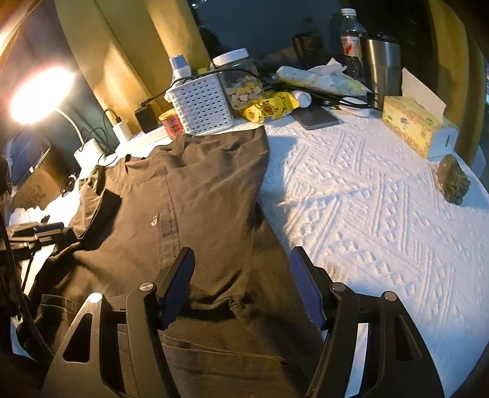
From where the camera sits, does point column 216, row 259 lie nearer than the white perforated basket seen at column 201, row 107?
yes
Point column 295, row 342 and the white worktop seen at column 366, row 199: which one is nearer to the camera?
point column 295, row 342
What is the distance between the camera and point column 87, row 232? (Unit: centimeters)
21.4 cm
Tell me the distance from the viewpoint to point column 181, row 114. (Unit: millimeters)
316 mm
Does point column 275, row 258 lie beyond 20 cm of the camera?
no
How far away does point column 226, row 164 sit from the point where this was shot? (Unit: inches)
9.3 in
